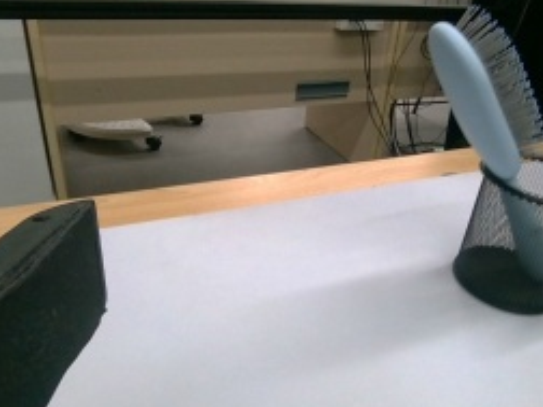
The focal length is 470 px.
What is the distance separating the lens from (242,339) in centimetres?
31.5

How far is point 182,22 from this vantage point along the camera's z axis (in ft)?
4.415

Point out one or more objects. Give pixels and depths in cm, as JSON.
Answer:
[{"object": "cup", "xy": [518, 242], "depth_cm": 33.1}]

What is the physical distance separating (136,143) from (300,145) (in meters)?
0.739

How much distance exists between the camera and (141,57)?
53.58 inches

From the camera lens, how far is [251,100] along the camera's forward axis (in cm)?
157.3

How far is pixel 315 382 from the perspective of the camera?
0.288 metres

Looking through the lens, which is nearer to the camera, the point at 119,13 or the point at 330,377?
the point at 330,377

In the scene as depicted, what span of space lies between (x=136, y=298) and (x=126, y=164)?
1.639 m

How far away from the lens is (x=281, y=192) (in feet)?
1.734

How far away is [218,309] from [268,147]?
182.4 centimetres

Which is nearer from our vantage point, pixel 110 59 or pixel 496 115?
pixel 496 115

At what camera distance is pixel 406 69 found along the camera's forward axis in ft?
5.632

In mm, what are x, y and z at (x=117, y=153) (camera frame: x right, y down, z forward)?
(-650, -210, 1973)

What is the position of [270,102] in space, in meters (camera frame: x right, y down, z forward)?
(-0.004, -0.350, 1.604)

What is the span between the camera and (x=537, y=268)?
1.095 feet

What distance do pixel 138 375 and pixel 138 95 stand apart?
1.264 metres

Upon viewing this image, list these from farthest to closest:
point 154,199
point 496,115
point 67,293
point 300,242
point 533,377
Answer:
point 154,199 → point 300,242 → point 533,377 → point 496,115 → point 67,293
